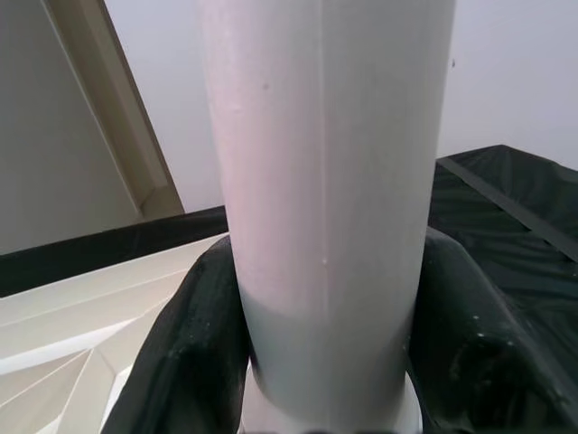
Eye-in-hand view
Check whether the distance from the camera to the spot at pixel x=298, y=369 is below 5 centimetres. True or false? false
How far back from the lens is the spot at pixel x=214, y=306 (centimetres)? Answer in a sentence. From the lens, the spot at pixel x=214, y=306 is about 6.1 centimetres away.
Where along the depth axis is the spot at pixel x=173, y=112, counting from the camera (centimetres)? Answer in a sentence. From the lens, the spot at pixel x=173, y=112 is about 51.7 centimetres away.
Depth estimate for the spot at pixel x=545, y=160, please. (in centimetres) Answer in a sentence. The spot at pixel x=545, y=160 sits 49.1 centimetres from the camera.
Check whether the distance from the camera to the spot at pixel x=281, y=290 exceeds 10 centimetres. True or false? false
